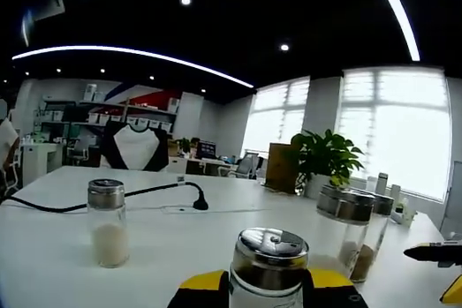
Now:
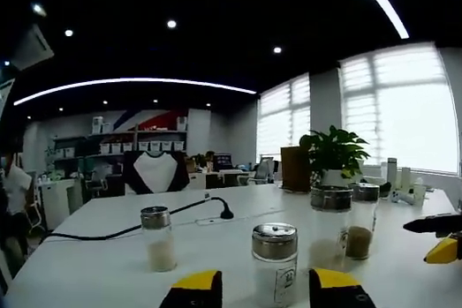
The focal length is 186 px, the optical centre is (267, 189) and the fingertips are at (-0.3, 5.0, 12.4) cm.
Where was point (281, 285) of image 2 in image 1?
out of view
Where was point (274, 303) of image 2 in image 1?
out of view
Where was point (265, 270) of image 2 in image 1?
[251, 304]
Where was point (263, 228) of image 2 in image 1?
[255, 235]
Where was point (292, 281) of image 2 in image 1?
out of view
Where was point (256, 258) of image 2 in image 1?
[238, 282]
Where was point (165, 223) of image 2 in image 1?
[117, 203]
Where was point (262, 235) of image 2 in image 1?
[254, 246]
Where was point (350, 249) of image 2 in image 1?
[353, 271]
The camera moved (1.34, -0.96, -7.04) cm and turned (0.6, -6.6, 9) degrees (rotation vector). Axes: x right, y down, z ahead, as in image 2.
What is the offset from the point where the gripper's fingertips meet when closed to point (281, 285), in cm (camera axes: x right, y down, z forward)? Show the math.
In image 1: out of view, so can't triangulate
Estimated depth ~ 16.0 cm
Right of the camera ~ 1.3 cm
Down from the camera ~ 9.2 cm
Offset = (right, down, depth) - fingertips = (1.3, 9.2, 16.0) - (-0.3, 5.0, 12.4) = (1.6, 4.2, 3.6) cm
Between the fingers? no
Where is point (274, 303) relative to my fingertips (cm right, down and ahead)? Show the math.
In image 1: out of view, so can't triangulate
Estimated depth ~ 16.2 cm
Right of the camera ~ 0.7 cm
Down from the camera ~ 11.5 cm
Offset = (right, down, depth) - fingertips = (0.7, 11.5, 16.2) - (-0.3, 5.0, 12.4) = (1.0, 6.5, 3.8) cm
Between the fingers? no
